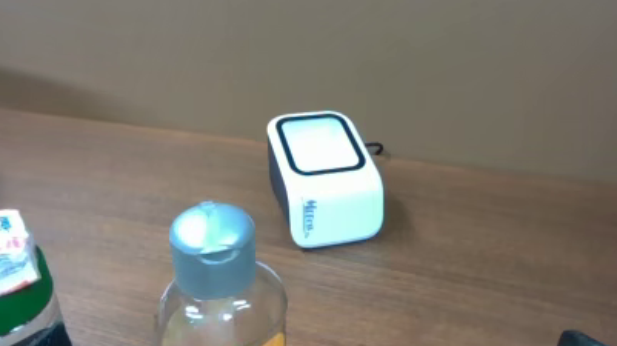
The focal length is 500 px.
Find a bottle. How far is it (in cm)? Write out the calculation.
Pixel: (219, 343)
Opposite edges: (156, 324), (284, 326)
Size in the image = √((284 - 156)² + (326 - 324)²) = 128 px
True size ≈ 5.1 cm
Depth = focal length · true size / size in the image = 500 · 5.1 / 128 = 19.9 cm
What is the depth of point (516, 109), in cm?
57.2
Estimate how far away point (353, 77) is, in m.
0.609
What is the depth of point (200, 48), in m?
0.649
